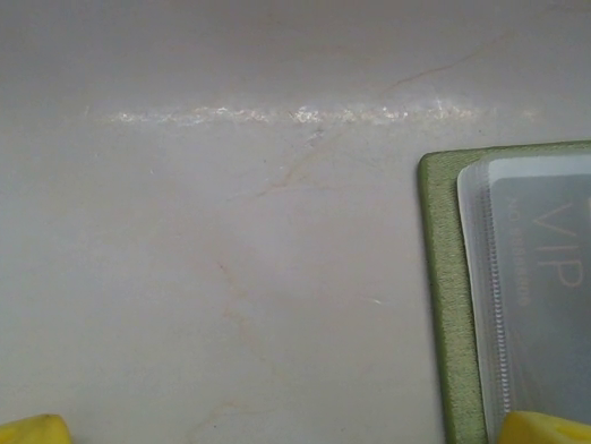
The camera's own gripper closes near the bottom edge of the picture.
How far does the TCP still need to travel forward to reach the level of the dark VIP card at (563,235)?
The dark VIP card at (563,235) is 1.0in ahead.
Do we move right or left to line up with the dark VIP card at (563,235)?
Easy: right.
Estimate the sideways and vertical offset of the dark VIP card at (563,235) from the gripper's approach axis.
Shift 2.5in right and 1.4in up.
